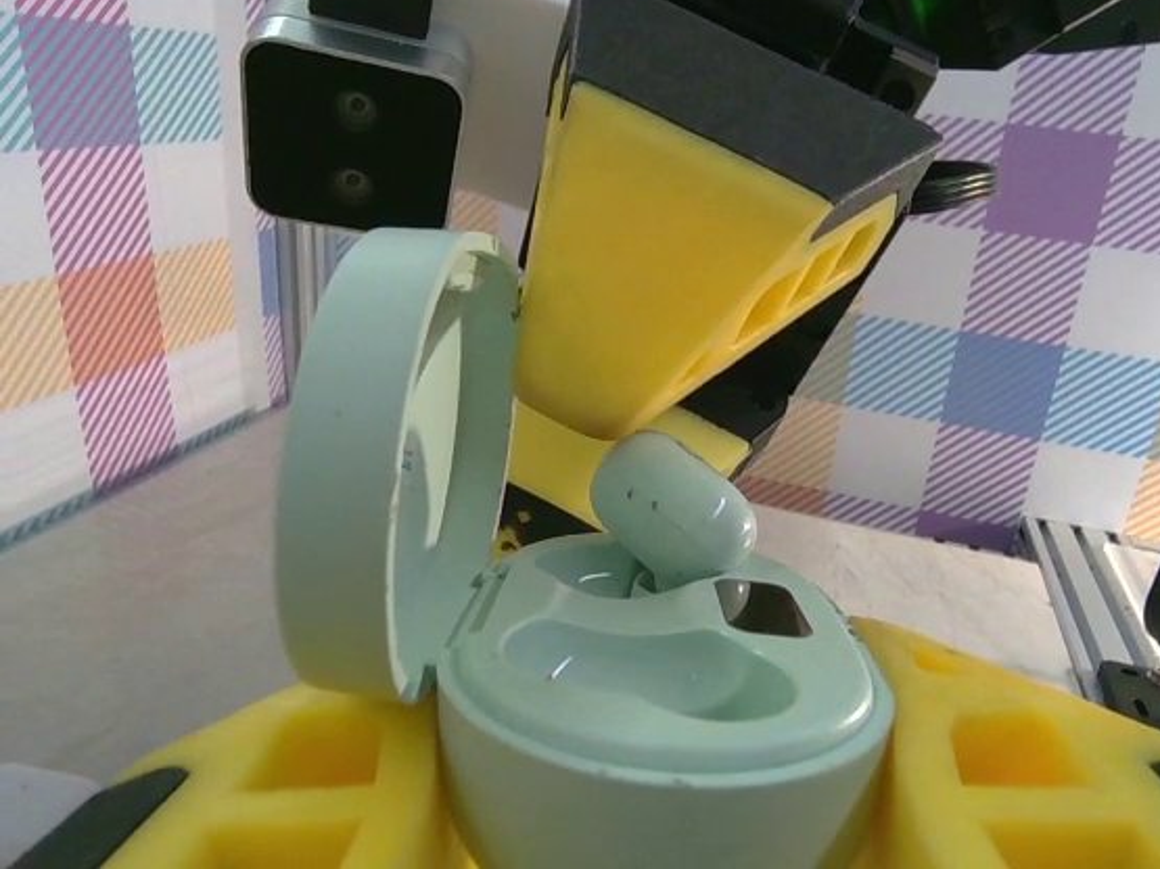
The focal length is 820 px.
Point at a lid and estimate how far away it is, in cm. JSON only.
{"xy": [391, 483], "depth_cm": 5.4}
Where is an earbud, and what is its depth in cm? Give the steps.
Position in the image: (661, 502)
Edge pixels: (617, 446), (724, 571)
Size in the image = √((724 - 617)² + (571 - 446)²) = 165 px
Real size ≈ 1.8 cm
Distance = focal length · real size / size in the image = 820 · 1.8 / 165 = 8.9 cm
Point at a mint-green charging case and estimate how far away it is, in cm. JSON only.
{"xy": [699, 723], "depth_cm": 5.7}
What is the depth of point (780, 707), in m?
0.063
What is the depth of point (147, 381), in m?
0.689
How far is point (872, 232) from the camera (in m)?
0.118
